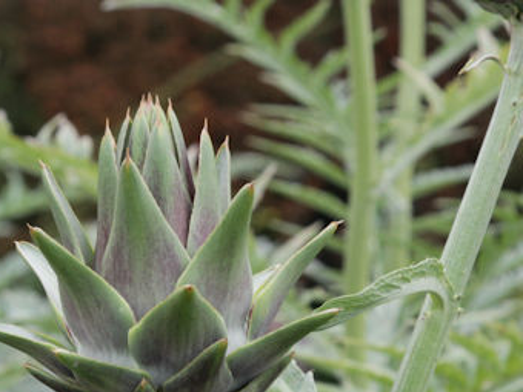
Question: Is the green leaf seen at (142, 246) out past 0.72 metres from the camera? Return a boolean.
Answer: false

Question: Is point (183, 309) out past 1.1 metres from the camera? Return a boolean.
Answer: false

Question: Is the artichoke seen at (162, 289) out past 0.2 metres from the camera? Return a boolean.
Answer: true

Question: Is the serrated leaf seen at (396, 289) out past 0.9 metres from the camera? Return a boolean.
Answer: false

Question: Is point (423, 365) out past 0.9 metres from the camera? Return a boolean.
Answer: false

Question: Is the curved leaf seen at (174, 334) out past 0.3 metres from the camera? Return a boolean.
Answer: true

